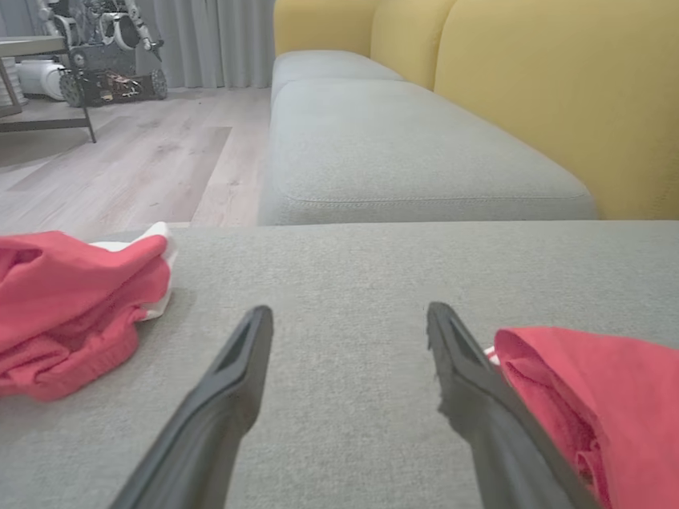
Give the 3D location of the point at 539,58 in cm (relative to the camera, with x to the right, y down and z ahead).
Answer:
(44.6, -43.7, 88.0)

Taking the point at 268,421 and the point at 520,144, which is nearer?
the point at 268,421

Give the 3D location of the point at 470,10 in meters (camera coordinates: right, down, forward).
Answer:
(0.407, -0.760, 1.244)

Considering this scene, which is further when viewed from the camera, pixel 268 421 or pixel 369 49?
pixel 369 49

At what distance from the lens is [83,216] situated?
1.279 metres

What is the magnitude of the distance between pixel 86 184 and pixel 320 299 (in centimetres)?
156.1

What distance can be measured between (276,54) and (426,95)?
1.884 m

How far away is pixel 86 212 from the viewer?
51.19 inches

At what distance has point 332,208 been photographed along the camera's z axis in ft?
1.929

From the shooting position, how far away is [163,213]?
4.267ft

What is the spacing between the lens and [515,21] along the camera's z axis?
0.988m

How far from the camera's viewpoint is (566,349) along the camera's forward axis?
0.191 m

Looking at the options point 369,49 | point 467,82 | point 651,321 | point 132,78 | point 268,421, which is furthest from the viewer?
point 132,78

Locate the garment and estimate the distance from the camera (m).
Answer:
(676,425), 0.171 m

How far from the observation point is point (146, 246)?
27.5 centimetres

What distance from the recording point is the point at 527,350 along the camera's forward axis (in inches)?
7.64

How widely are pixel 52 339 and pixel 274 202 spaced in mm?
420

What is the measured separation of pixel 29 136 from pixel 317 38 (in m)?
1.776
